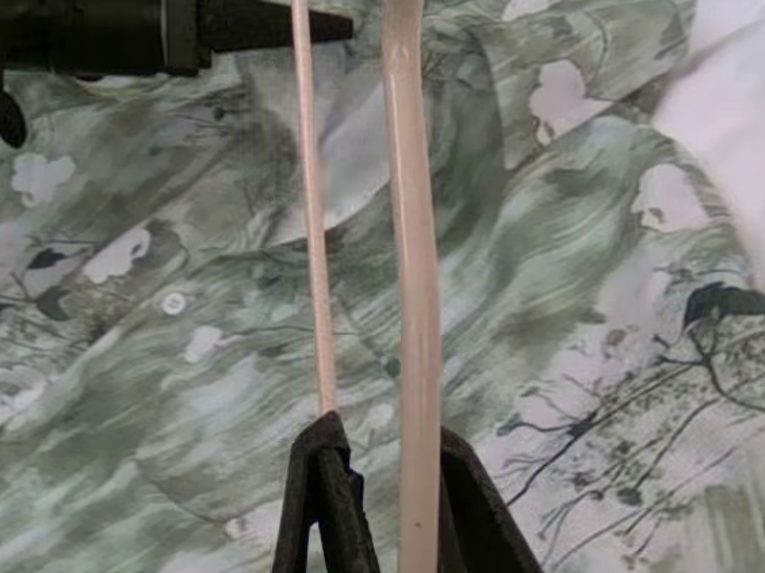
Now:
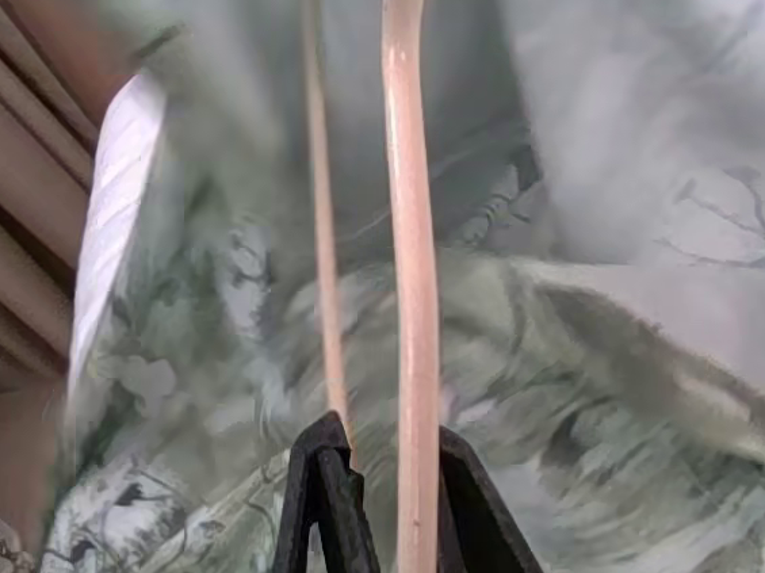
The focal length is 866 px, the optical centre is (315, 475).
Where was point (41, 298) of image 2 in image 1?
out of view
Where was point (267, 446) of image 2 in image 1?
out of view
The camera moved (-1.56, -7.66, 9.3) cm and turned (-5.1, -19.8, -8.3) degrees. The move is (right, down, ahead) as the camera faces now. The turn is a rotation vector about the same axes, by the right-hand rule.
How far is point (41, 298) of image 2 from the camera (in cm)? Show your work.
Same point in image 1: out of view, so can't triangulate
Depth by eye ≈ 163.1 cm
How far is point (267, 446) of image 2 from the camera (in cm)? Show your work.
Same point in image 1: out of view, so can't triangulate
Depth by eye ≈ 41.8 cm
